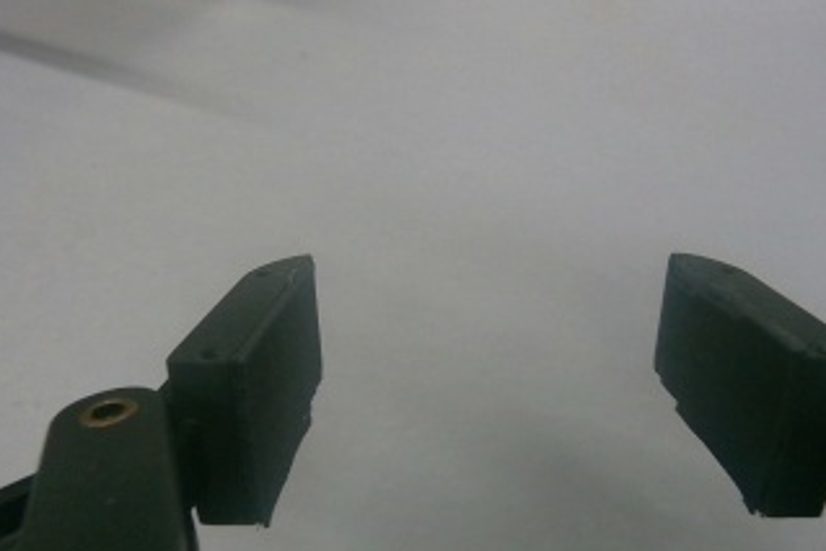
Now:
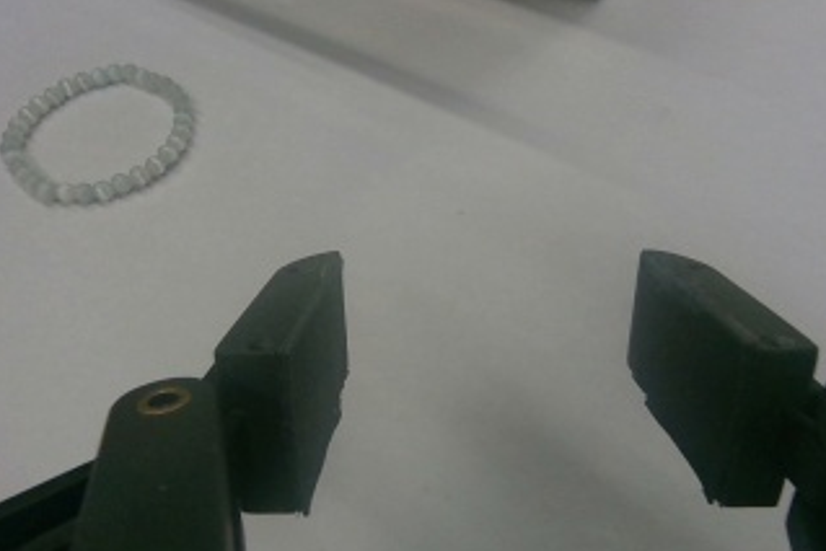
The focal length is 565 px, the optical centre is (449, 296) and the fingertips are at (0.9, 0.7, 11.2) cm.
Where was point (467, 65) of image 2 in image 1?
[118, 35]
